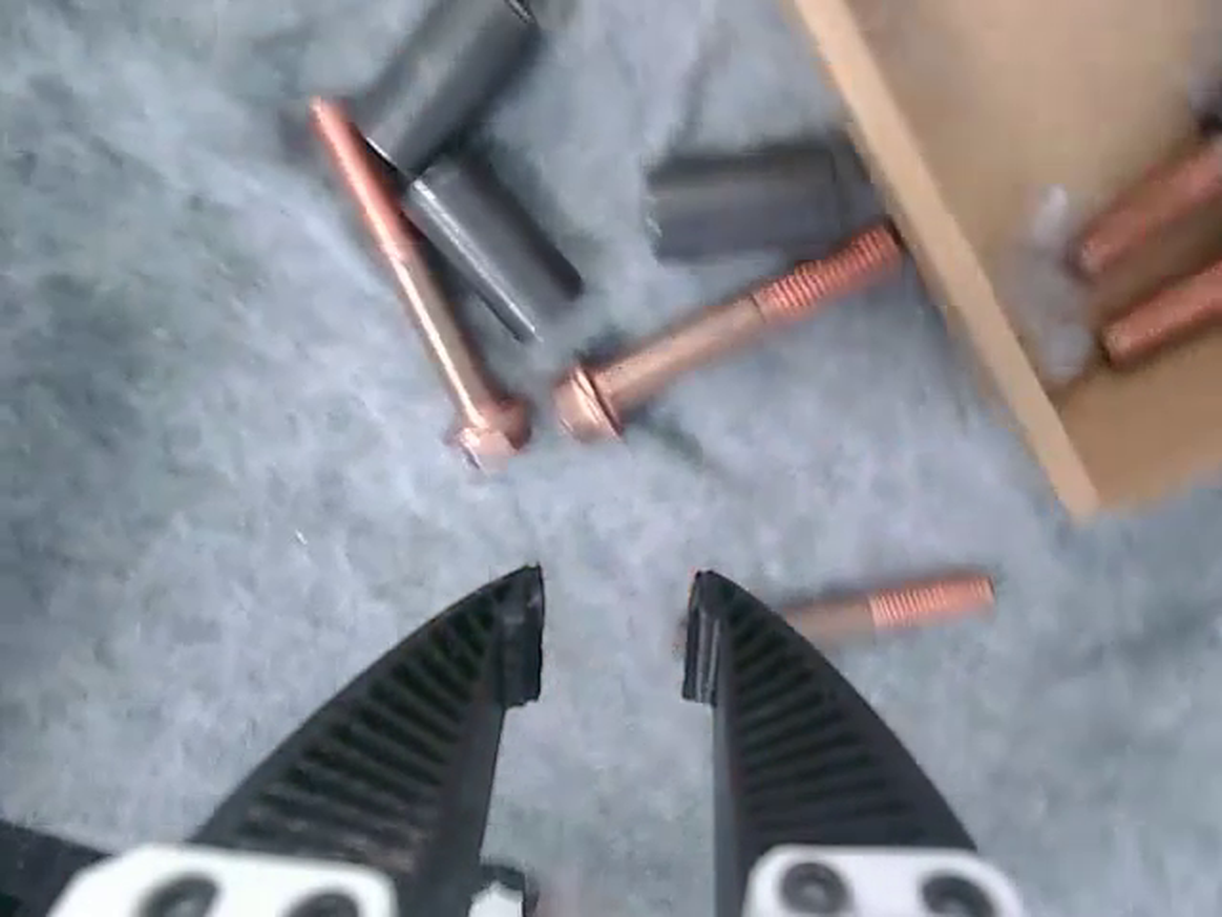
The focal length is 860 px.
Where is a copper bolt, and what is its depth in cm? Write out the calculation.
Location: (596, 396)
Edge pixels: (559, 417), (902, 257)
Apparent span = √((902 - 559)² + (417 - 257)²) = 378 px
True span ≈ 7.7 cm
Depth = focal length · true span / apparent span = 860 · 7.7 / 378 = 17.5 cm
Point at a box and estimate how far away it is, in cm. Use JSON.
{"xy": [986, 104], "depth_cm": 16.8}
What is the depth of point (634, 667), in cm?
21.1
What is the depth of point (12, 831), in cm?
24.2
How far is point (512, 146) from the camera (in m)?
0.17
